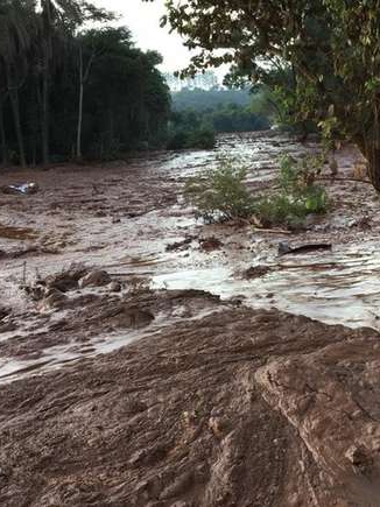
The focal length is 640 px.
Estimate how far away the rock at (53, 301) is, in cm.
590.6
